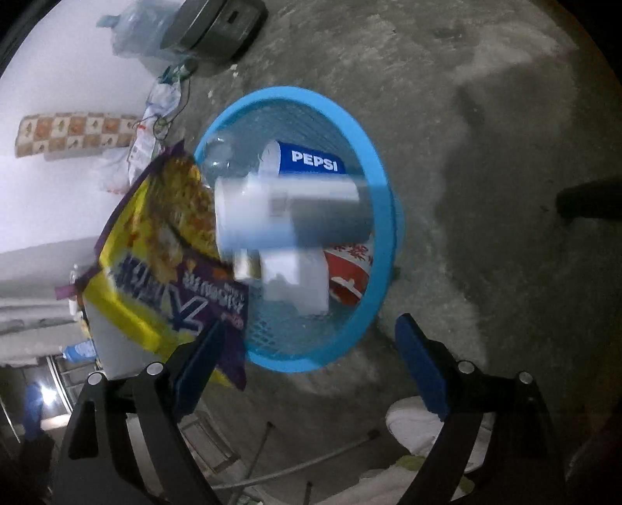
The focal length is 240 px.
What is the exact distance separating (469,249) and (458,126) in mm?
167

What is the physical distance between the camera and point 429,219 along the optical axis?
0.288 metres

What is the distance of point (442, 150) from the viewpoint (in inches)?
10.18

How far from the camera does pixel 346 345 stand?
0.472ft

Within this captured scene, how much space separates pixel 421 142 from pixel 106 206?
1329 mm

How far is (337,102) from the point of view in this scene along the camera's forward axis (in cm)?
33.4

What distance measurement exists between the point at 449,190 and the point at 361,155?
0.220 metres

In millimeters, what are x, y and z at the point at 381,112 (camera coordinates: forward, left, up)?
(297, -109, 214)

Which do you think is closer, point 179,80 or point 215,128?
point 215,128

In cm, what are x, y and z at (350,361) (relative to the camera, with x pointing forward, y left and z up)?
(39.8, -7.7, -18.8)

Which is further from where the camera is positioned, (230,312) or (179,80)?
(179,80)

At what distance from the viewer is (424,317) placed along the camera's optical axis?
31.0 cm

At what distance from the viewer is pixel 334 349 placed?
14.9 cm

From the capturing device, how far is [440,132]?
0.255 metres

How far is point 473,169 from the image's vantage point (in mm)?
240

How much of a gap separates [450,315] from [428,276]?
6.5 centimetres

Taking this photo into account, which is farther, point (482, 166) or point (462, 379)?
point (482, 166)

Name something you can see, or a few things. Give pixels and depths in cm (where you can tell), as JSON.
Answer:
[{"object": "blurred box", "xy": [290, 216]}, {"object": "blue bin", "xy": [383, 202], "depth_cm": 11.4}]
